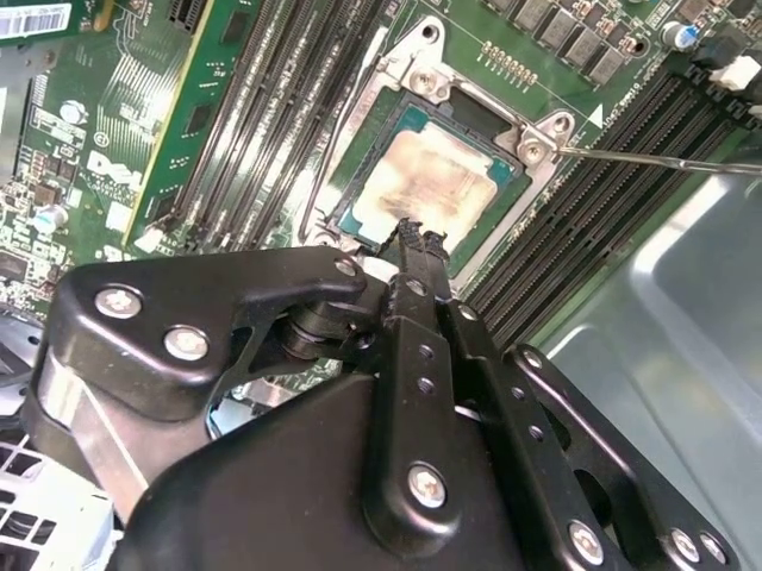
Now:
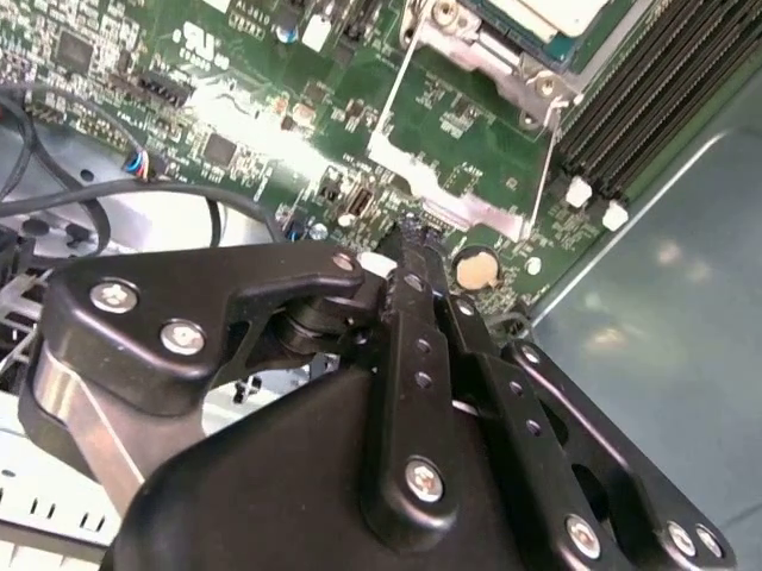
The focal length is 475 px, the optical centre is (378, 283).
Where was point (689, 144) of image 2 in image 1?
[561, 327]
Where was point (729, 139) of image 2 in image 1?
[588, 334]
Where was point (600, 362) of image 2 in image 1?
hidden
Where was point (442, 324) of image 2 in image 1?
on the gripper
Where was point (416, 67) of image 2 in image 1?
hidden
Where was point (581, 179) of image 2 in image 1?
hidden
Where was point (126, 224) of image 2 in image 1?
hidden
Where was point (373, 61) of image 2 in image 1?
hidden
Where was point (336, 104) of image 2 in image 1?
hidden
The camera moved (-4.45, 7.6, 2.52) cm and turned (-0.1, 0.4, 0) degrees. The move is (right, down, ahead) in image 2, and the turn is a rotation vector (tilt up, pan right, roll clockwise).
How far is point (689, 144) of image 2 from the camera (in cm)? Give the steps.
Match in image 1: (561, 327)
Lens distortion: small
Corrected for the turn = (561, 327) rotated by (0.1, -0.4, 0) degrees = (557, 326)
Parallax in y = 326 - 144 = 182 px
Pixels from centre = 326 - 283 = 43 px
Depth = (focal length · move down - pixels from centre · move ahead) / parallax = (475 · 7.6 - 43 · 2.52) / 182 = (3610 - 108.36) / 182 = 3501.64 / 182 = 19.2 cm
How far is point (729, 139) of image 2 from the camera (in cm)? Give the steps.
Match in image 1: (588, 334)
Lens distortion: small
Corrected for the turn = (588, 334) rotated by (0.1, -0.4, 0) degrees = (584, 333)
Parallax in y = 333 - 139 = 194 px
Pixels from centre = 333 - 283 = 50 px
Depth = (focal length · move down - pixels from centre · move ahead) / parallax = (475 · 7.6 - 50 · 2.52) / 194 = (3610 - 126) / 194 = 3484 / 194 = 18.0 cm
